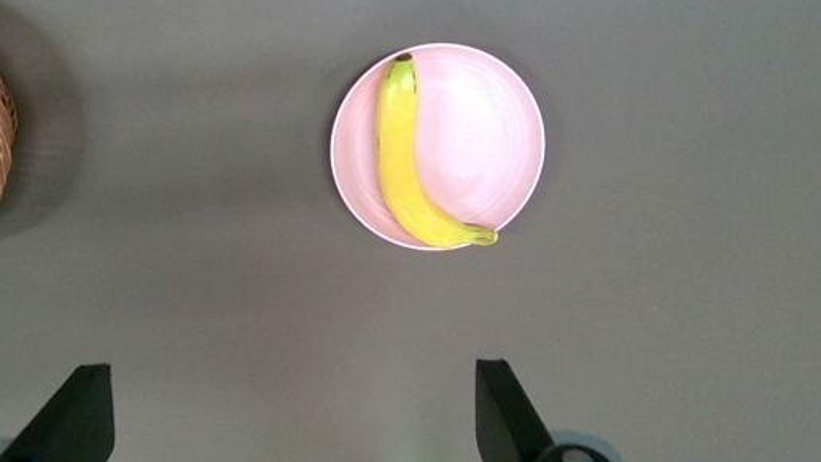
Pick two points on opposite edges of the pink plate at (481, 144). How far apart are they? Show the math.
Physical span ≈ 19.9 cm
Edges: (334, 178), (538, 110)
Span in pixels = sqrt((538 - 334)^2 + (178 - 110)^2) = 215 px
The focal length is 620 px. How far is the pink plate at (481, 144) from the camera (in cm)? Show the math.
Distance from the camera = focal length * physical span / span in pixels = 620 * 19.9 / 215 = 57.4 cm
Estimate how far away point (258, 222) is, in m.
0.617
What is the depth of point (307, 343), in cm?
65.1
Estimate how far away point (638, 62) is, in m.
0.569
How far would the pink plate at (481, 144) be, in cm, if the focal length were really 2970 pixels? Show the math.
Distance from the camera = focal length * physical span / span in pixels = 2970 * 19.9 / 215 = 274.9 cm
